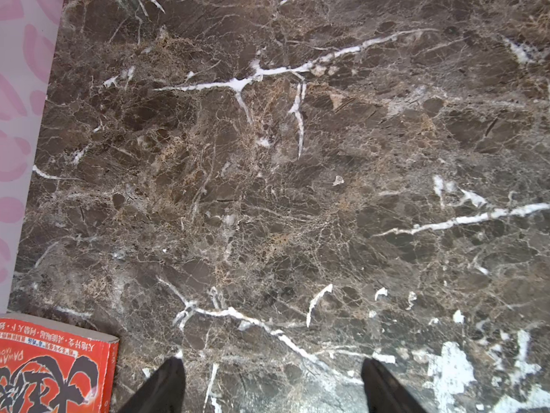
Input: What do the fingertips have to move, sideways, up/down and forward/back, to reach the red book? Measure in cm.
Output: Left 23.3 cm, down 17.9 cm, forward 9.7 cm
